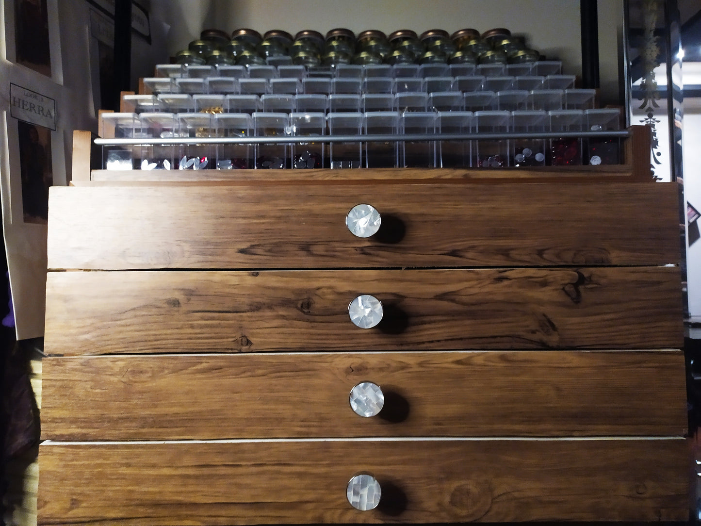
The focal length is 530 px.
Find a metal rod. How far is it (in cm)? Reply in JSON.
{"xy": [360, 138], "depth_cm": 48.0}
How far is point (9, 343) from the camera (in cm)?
54.0
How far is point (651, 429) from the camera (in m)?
0.452
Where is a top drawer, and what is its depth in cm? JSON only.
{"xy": [397, 240], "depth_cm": 45.4}
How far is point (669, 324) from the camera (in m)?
0.453
